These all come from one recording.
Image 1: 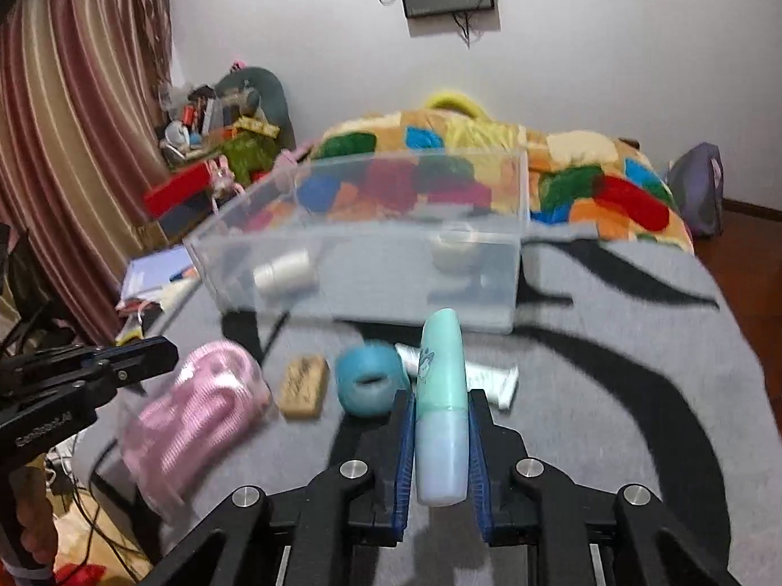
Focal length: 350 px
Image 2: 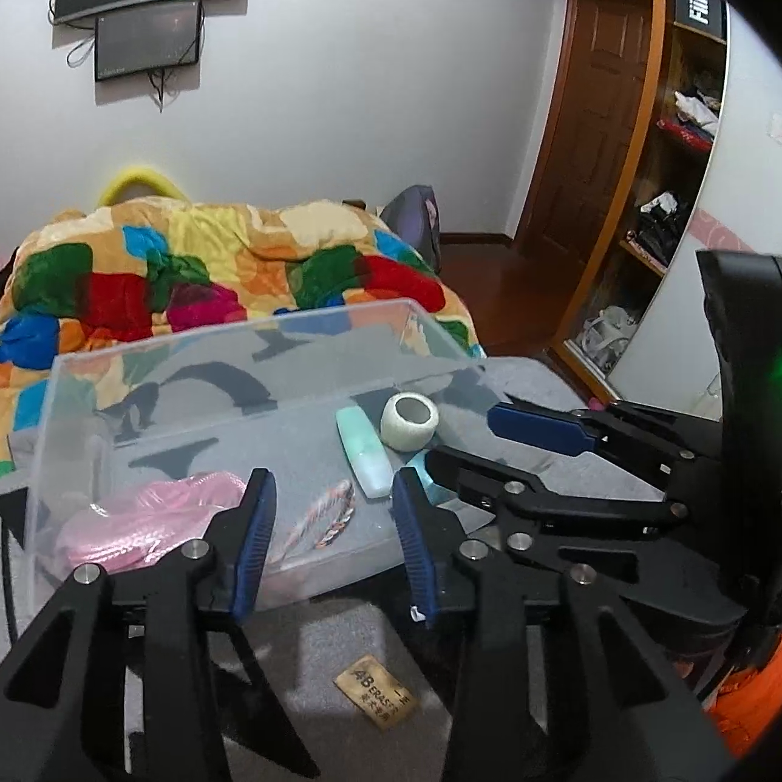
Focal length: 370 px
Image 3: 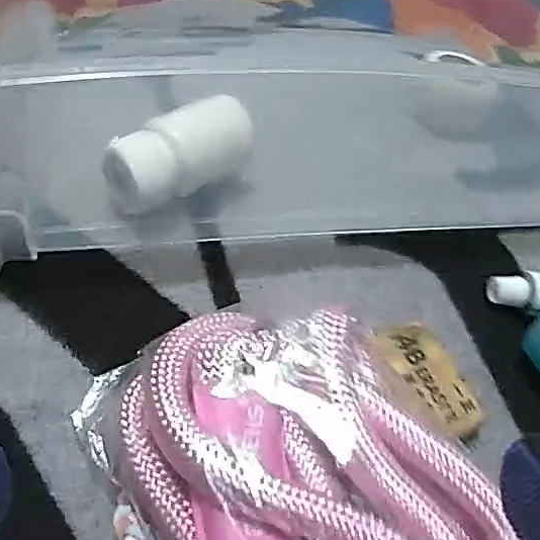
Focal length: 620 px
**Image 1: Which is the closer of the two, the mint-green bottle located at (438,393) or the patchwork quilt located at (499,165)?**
mint-green bottle

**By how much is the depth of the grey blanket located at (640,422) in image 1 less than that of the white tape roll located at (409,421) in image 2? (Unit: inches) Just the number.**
4.2

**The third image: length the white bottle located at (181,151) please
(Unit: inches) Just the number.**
1.8

